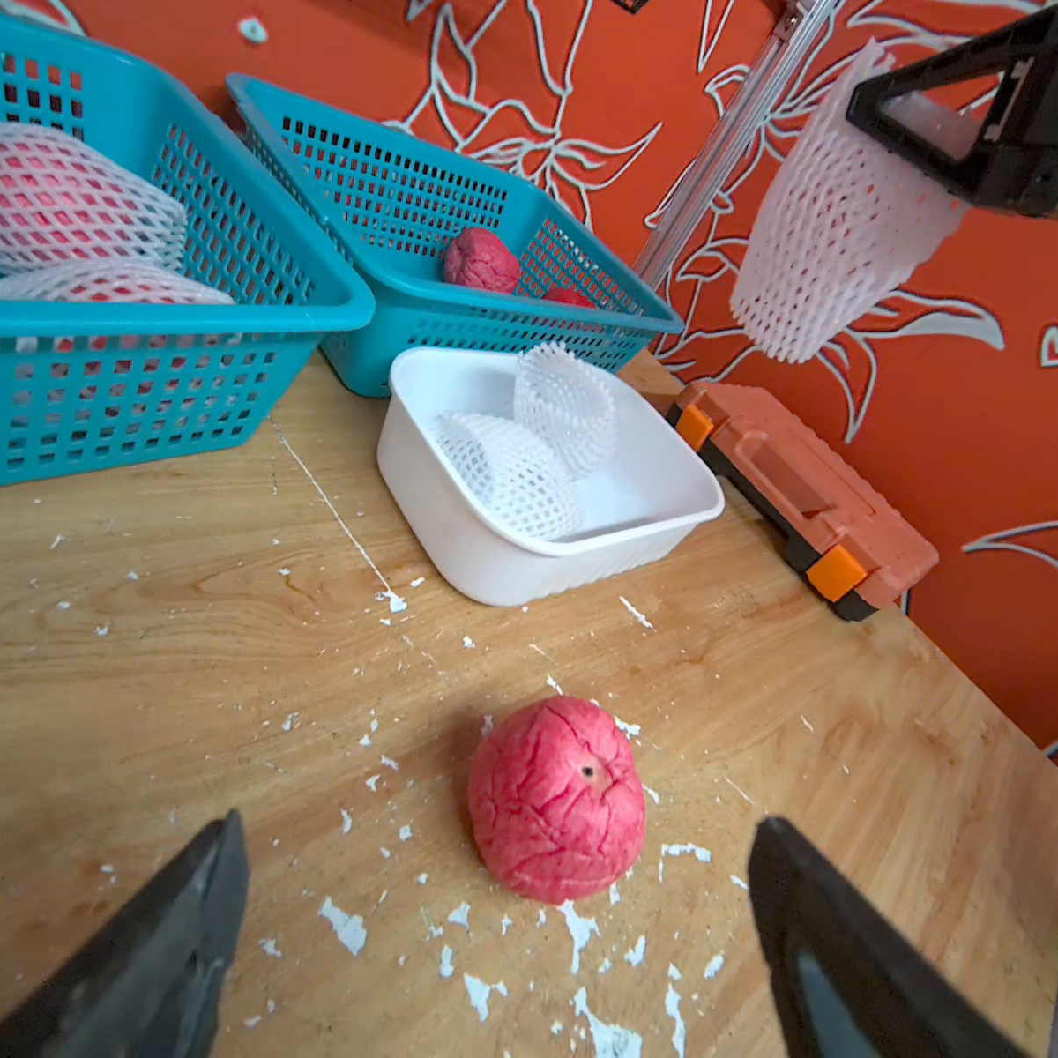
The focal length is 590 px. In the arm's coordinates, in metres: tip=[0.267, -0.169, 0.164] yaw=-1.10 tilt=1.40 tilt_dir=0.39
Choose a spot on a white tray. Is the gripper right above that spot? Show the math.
White tray: at (475, 558)
Going straight down, the gripper lands: below the picture
Gap right in the picture ~ 0.035 m
Gap up in the picture ~ 0.188 m
Picture right, in the arm's axes = (cos(yaw), sin(yaw)) = (cos(-1.10), sin(-1.10)) = (0.454, -0.891)
Picture up, in the arm's axes = (-sin(yaw), cos(yaw)) = (0.891, 0.454)
Move = gap right * picture right + gap up * picture up = 0.035 * (0.454, -0.891) + 0.188 * (0.891, 0.454) = (0.183, 0.054) m
Target = tip + move = (0.267, -0.169) + (0.183, 0.054) = (0.450, -0.115) m
Length of the move = sqrt(0.183**2 + 0.054**2) = 0.191 m
Lined up (within 0.02 m)? 0.191 >= 0.02, so no
